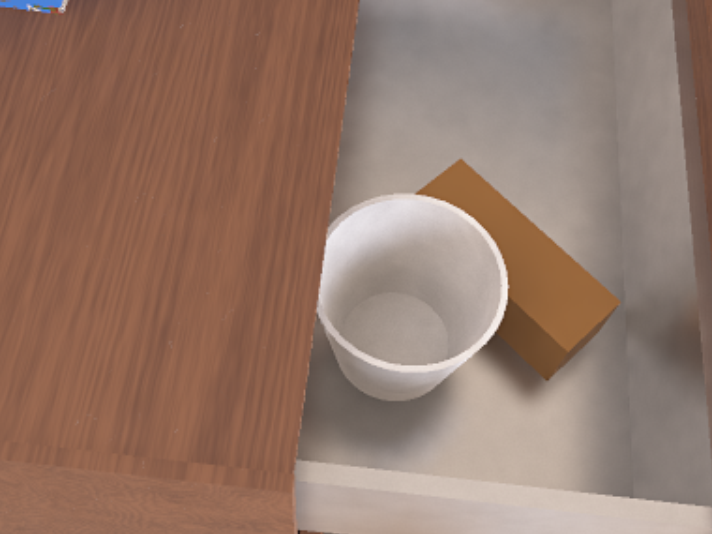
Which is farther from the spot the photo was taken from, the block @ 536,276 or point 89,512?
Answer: the block @ 536,276
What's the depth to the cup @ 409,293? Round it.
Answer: approximately 19 inches
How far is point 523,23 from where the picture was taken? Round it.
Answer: approximately 23 inches
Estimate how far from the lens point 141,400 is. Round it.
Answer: approximately 13 inches
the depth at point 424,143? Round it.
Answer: approximately 21 inches
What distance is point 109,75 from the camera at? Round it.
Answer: approximately 15 inches
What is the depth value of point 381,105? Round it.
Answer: approximately 21 inches
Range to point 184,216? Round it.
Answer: approximately 14 inches
